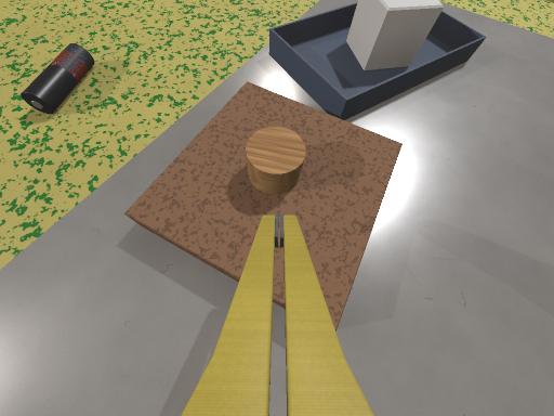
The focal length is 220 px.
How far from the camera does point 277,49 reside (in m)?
0.232

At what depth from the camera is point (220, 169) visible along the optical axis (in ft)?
0.502

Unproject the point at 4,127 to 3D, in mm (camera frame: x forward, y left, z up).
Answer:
(188, 228, 68)

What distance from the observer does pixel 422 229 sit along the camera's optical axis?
166 millimetres

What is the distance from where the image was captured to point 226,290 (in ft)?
0.462

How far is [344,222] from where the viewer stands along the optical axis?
140mm

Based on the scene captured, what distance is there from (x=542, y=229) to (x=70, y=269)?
0.335m

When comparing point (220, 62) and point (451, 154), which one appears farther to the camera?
point (220, 62)

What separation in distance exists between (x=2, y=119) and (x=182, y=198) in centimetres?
19.4

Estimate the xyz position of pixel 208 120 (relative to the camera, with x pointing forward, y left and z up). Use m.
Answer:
(0.202, 0.062, 0.079)

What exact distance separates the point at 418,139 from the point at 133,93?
0.883 feet

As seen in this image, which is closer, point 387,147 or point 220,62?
point 387,147

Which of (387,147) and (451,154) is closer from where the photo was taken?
(387,147)

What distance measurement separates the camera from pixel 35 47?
0.773 feet

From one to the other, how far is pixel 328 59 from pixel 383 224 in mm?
195

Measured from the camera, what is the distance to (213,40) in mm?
256

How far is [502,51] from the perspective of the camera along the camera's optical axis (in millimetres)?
276
